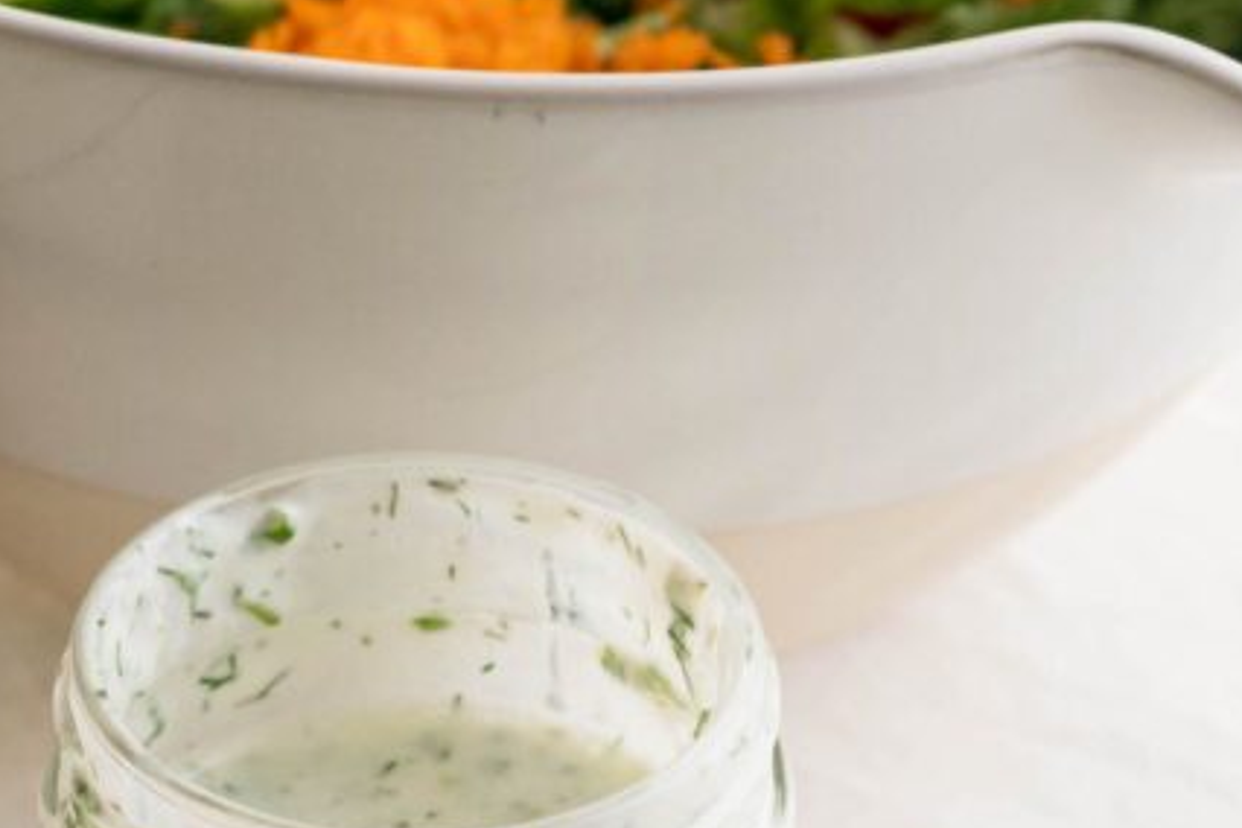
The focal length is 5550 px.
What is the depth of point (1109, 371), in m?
0.650
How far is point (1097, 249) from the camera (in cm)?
63.0
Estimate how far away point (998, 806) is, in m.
0.691
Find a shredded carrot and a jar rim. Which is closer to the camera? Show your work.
Shredded carrot: at (473, 24), depth ≈ 68.8 cm
Jar rim: at (511, 473), depth ≈ 60.2 cm
Comparison: 60.2 < 68.8
Closer to the camera: jar rim
